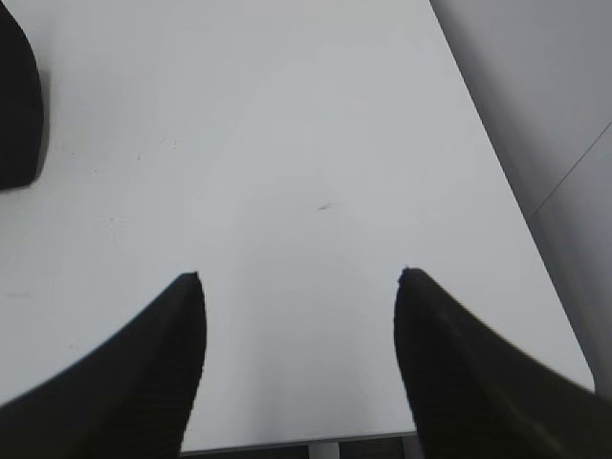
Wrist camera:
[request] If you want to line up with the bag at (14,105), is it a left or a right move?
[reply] Hmm, left.
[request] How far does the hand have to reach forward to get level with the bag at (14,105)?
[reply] Roughly 28.9 cm.
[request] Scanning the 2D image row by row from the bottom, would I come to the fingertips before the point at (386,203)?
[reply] Yes.
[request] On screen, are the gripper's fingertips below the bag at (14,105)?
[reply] Yes.
